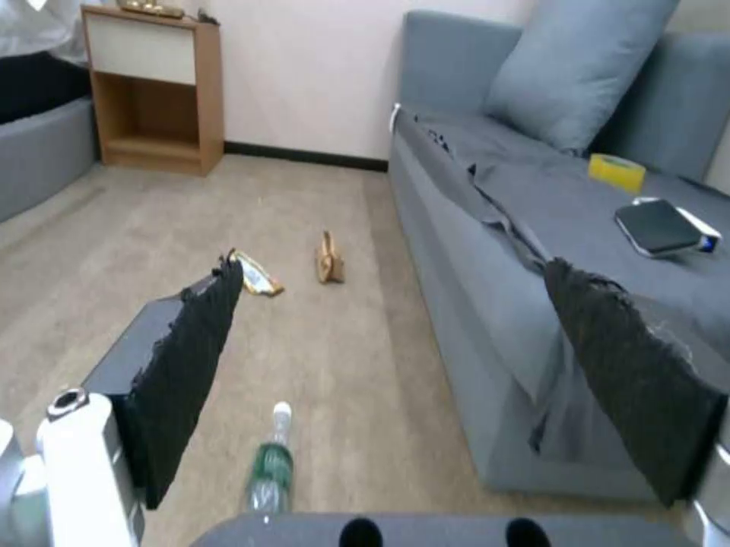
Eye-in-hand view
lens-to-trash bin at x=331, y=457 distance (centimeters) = trash bin not visible
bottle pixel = x=269, y=470
